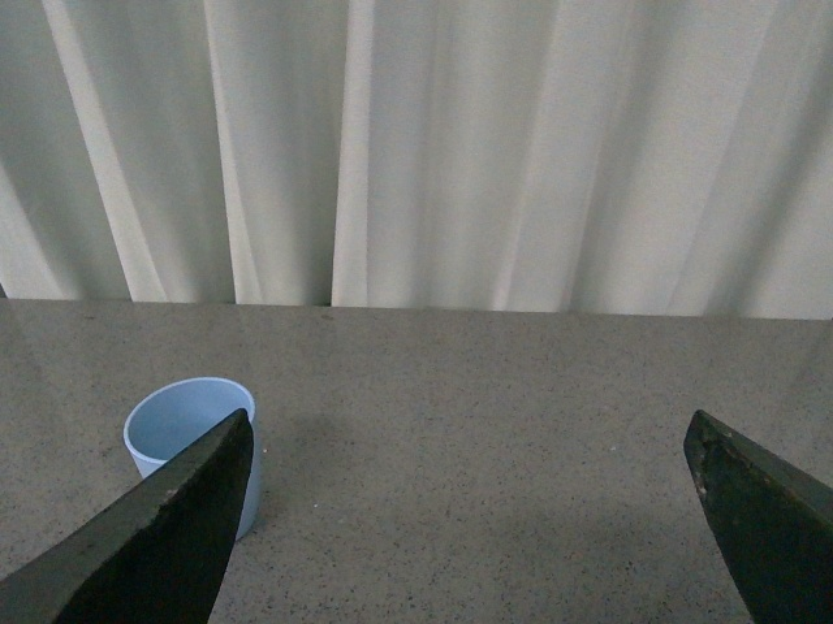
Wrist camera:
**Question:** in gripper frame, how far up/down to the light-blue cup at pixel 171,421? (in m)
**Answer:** Down: 0.174 m

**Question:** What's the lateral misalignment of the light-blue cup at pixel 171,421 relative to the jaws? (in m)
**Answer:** Left: 0.180 m

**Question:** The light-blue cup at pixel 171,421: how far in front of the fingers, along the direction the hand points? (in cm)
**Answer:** 20.1 cm

